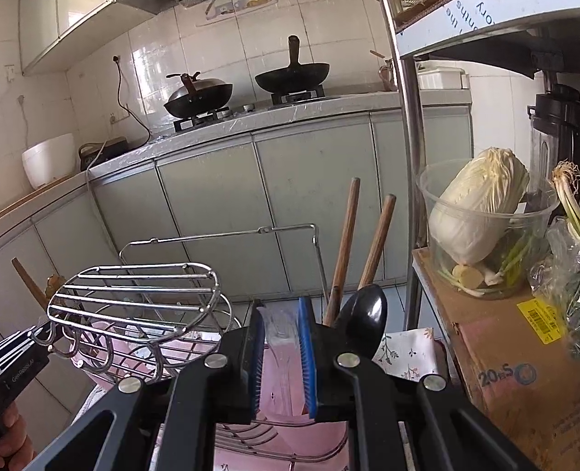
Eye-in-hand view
> What depth would a depth sensor at the camera report for the black spoon near (x=365, y=317)? A rough figure will do.
roughly 119 millimetres
> Please report the distance between the lens and pixel (x=310, y=232). A rough figure will do.
roughly 1043 millimetres
> How far off is pixel (x=328, y=273) from whoever took this picture? A rough figure will do.
roughly 1125 millimetres
> What is the depth value of pixel (x=496, y=210)? A rough figure will do.
roughly 315 millimetres
> Tell me how far into the scene pixel (x=192, y=250) sits, measured from the camera. A rough figure will do.
roughly 1121 millimetres
> please estimate depth for pixel (x=366, y=6)
A rough figure will do.
roughly 1047 millimetres
> Roughly how far is the black spoon near (x=365, y=317) from pixel (x=366, y=6) in the actual scene? A rough figure will do.
roughly 1555 millimetres
> Is distance camera to pixel (x=91, y=232) smaller than 2000 millimetres? Write 1 for yes and 0 for no.
1
